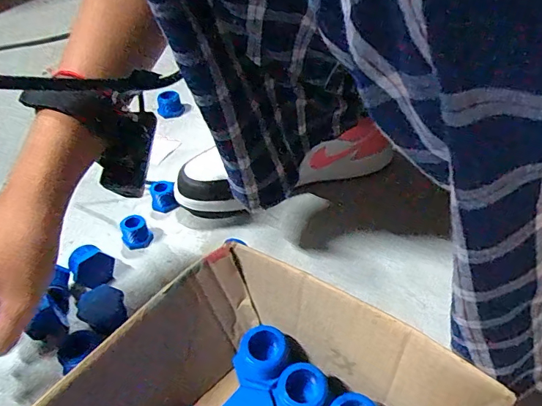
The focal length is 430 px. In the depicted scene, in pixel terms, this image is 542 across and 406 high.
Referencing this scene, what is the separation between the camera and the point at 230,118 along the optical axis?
29.5cm

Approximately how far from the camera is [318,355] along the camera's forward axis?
0.30 meters

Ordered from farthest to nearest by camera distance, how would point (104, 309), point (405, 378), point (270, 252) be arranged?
point (270, 252) → point (104, 309) → point (405, 378)

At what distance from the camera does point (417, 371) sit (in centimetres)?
25.1

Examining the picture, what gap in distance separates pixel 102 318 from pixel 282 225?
0.20 meters

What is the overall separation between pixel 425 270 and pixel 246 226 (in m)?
0.18

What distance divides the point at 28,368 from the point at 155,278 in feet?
0.41

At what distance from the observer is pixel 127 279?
0.42m

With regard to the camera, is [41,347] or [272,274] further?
[41,347]

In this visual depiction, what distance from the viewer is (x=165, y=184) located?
0.49 m

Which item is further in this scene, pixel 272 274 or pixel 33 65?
pixel 33 65

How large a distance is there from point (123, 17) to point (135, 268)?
226 mm

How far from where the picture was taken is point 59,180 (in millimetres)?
300

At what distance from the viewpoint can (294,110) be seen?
379 millimetres

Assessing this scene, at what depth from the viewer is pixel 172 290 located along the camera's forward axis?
11.03 inches

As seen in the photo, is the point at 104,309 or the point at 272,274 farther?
the point at 104,309

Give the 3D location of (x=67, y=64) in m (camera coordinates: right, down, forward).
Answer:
(-0.143, -0.097, 0.312)

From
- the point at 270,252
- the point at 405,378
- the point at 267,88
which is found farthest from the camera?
the point at 270,252

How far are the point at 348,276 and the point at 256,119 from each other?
0.574 feet

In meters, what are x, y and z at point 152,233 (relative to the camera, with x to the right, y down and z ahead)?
(-0.124, 0.033, 0.458)

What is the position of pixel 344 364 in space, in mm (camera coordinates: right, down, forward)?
(50, 110, 290)

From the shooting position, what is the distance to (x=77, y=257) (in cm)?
40.5

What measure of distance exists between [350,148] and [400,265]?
5.50 inches
